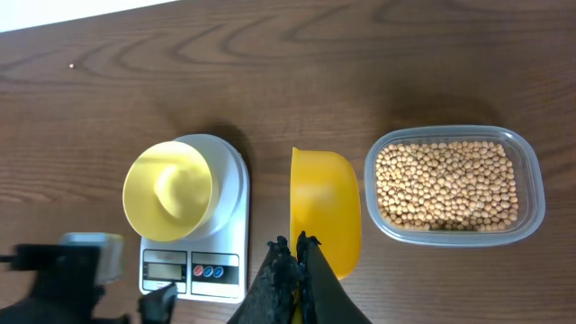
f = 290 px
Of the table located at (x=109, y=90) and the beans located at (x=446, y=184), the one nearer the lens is the beans.
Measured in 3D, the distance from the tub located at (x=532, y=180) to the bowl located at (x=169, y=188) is 40.8 cm.
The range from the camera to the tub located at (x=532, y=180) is 27.5 cm.
